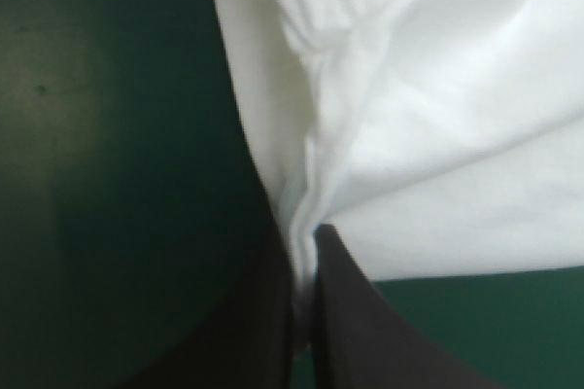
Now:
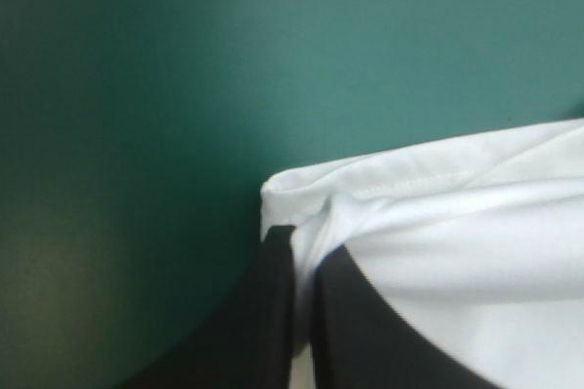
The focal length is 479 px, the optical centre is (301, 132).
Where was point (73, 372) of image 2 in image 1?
out of view
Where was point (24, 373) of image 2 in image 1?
out of view
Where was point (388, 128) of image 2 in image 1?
out of view
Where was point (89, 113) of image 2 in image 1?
out of view
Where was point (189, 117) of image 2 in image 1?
out of view
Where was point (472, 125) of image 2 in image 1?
out of view
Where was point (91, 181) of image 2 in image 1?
out of view
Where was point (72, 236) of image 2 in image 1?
out of view
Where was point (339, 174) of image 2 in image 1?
out of view
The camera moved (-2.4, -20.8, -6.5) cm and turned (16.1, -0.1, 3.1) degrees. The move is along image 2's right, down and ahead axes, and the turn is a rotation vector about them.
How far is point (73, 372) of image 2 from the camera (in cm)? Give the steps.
Same point in image 1: out of view, so can't triangulate
Depth by eye ≈ 17.4 cm
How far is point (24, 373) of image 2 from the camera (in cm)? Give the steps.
Same point in image 1: out of view, so can't triangulate
Depth by eye ≈ 17.2 cm
